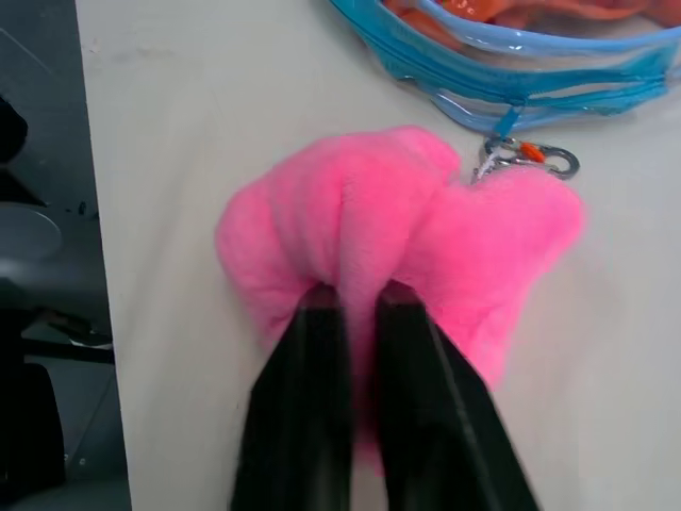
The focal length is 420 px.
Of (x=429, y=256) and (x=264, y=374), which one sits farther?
(x=429, y=256)

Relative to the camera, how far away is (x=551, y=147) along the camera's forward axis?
0.151 m

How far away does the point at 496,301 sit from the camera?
99 mm

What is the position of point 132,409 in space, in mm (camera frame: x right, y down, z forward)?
(-60, 46, 125)

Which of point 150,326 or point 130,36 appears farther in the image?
point 130,36

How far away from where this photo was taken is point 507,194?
0.337 ft

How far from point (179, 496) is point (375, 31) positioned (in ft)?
0.588

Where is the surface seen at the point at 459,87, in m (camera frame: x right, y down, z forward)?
(0.049, -0.066, 0.164)

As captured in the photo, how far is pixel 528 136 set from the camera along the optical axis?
0.156 meters

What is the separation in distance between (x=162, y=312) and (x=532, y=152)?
0.141 meters

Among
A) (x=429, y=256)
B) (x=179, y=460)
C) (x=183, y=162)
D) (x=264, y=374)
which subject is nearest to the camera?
(x=264, y=374)

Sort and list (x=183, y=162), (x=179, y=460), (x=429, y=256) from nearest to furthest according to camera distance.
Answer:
(x=429, y=256)
(x=179, y=460)
(x=183, y=162)

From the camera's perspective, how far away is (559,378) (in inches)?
4.48

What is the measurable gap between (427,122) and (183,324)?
118 mm

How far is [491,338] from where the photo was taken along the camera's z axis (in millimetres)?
104

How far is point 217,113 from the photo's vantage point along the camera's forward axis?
7.39 inches

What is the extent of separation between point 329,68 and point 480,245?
0.433ft

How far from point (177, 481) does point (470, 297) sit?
0.306ft

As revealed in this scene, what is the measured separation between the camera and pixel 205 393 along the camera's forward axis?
12.7cm

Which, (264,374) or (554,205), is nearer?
(264,374)

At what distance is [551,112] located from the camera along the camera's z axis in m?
0.157

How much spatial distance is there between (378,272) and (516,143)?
0.334 feet

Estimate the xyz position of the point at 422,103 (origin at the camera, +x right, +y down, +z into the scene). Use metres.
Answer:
(0.037, -0.062, 0.171)
